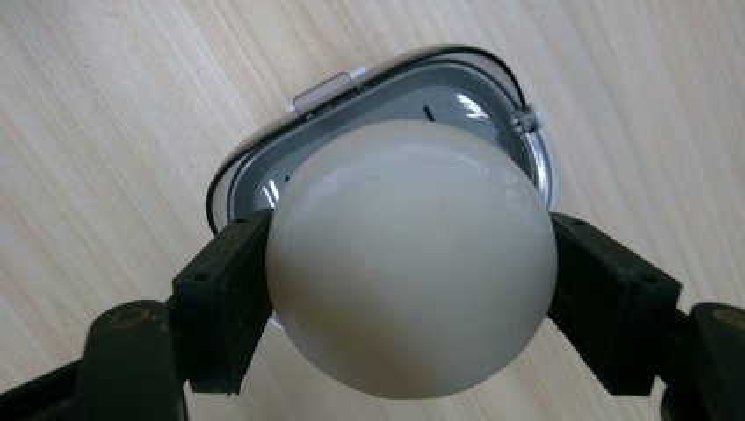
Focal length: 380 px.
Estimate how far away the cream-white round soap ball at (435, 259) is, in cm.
8.2
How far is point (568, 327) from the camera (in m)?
0.083
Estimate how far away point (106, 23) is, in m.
0.175
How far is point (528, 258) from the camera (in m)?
0.079
